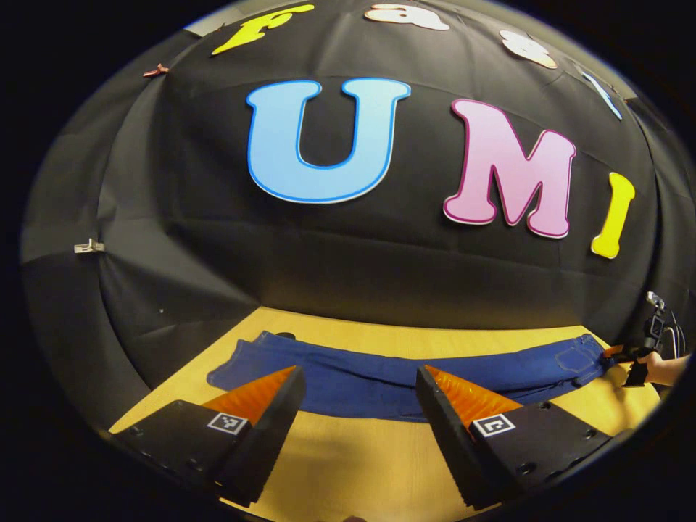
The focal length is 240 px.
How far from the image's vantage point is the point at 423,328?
56.2 cm

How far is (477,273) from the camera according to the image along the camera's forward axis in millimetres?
436

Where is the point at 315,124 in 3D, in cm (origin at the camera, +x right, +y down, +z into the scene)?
(-6.3, -27.9, 34.8)

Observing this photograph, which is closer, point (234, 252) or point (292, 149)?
point (292, 149)

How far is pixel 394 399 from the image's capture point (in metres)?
0.316

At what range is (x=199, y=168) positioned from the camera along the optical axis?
1.355 feet

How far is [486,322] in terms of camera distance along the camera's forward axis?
1.650 feet

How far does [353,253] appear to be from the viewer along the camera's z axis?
46.2 cm

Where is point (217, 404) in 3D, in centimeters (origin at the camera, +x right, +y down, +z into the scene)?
(-6.7, 8.0, 8.1)

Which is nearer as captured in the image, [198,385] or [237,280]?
[198,385]

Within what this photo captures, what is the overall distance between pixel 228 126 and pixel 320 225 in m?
0.330

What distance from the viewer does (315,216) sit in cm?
43.1

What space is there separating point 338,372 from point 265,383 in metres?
0.315

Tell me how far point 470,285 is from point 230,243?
21.95 inches

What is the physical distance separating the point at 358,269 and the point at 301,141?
31.0 centimetres

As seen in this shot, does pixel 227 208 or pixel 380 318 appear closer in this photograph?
pixel 227 208

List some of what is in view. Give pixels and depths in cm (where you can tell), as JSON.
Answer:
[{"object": "black cloth wall", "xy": [366, 262], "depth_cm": 46.8}, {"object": "wooden table", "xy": [366, 465]}]

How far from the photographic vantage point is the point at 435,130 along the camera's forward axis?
326mm
